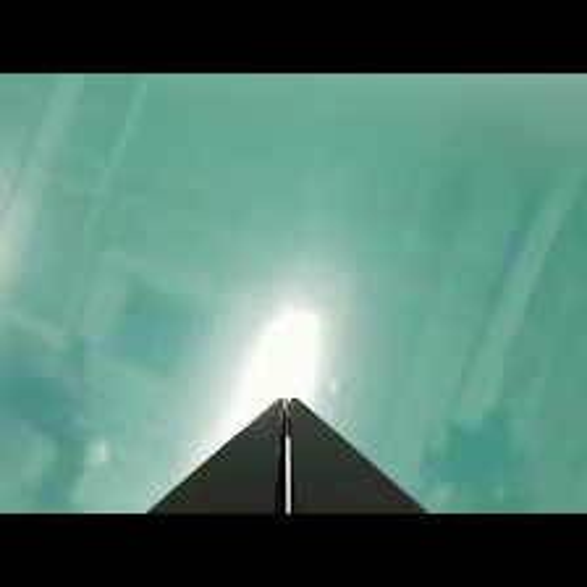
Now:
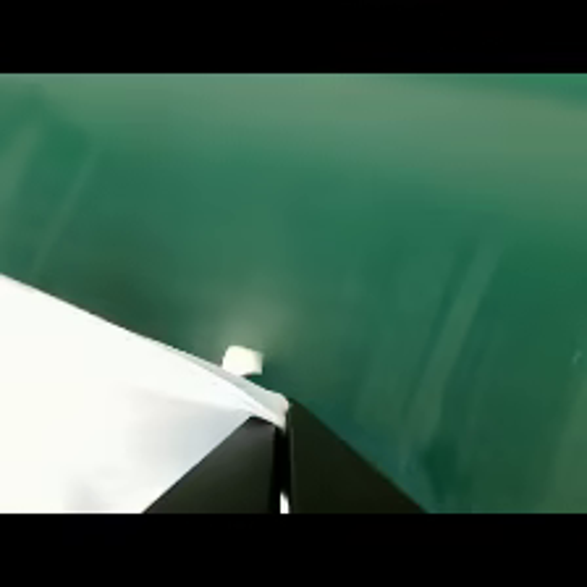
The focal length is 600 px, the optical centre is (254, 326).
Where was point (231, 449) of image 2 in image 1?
on the gripper
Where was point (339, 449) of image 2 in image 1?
on the gripper
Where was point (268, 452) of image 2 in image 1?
on the gripper
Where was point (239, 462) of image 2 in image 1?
on the gripper
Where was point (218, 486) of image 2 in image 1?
on the gripper
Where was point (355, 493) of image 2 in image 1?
on the gripper
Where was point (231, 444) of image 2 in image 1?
on the gripper
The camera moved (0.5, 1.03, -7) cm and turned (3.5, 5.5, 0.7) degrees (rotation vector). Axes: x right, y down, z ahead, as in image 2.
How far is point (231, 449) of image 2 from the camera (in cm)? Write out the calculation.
In image 1: it moves with the camera, so can't triangulate
Depth ≈ 13.0 cm
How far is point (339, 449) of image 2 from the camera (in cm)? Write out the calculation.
In image 1: it moves with the camera, so can't triangulate
Depth ≈ 12.8 cm
